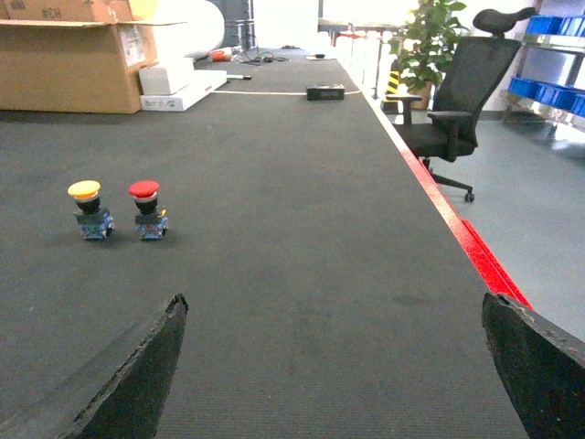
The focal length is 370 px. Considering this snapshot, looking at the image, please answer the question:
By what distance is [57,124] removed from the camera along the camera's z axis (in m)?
1.010

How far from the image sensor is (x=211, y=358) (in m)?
0.347

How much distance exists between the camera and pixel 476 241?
541mm

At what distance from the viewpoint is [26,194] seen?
0.644 meters

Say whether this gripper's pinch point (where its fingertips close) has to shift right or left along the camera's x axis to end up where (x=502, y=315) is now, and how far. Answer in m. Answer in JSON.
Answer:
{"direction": "right", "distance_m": 0.041}

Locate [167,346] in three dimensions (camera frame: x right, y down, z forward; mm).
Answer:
(-31, 28, 88)

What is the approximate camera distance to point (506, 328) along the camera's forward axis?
0.088 meters

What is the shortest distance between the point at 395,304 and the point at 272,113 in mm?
866

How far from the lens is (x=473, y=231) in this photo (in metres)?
0.567

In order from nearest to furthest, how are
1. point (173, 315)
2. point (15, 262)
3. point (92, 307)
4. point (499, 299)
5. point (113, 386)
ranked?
point (113, 386) → point (173, 315) → point (499, 299) → point (92, 307) → point (15, 262)

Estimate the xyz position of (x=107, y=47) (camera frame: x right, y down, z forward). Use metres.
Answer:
(-0.527, -0.501, 1.011)

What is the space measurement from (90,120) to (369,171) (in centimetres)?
81.9

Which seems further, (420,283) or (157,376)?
(420,283)

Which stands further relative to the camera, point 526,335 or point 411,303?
point 411,303

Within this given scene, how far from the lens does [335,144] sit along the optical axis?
904mm

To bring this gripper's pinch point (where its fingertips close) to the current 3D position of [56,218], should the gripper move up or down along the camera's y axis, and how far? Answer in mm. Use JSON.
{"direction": "up", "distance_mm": 38}

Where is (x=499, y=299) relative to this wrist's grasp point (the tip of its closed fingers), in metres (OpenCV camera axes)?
(0.057, 0.001, 0.019)

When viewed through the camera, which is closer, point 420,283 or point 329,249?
point 420,283

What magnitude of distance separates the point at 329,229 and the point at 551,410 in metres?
0.479

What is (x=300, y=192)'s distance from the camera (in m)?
0.669

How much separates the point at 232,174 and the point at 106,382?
69.0 cm

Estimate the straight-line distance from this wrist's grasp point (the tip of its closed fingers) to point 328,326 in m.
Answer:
0.294

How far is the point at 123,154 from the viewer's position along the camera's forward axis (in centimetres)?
82.4

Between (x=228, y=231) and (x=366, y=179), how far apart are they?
1.042ft

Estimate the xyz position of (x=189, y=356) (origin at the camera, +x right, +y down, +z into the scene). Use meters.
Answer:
(-0.103, 0.122, 0.348)

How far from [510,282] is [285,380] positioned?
0.316 m

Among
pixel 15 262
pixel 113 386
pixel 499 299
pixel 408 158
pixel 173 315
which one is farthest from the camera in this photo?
pixel 408 158
